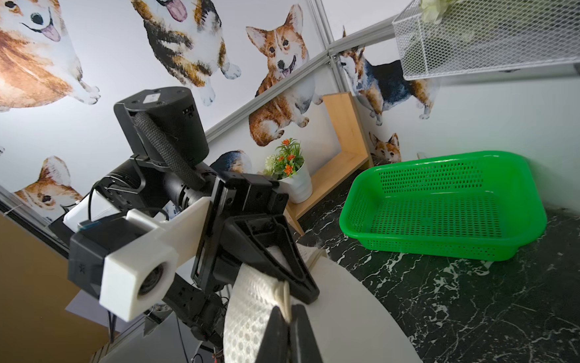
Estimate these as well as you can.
Depth of the surface at (x=148, y=35) from the viewer? Answer in centimeters. Leave out the unit.

62.5

Estimate the camera's range to the surface at (x=410, y=300). Answer in centimeters. Leave out the unit.

46.5

Compute the depth of the surface at (x=422, y=292) in camera coordinates. Answer in centimeters. Leave out the unit.

46.6

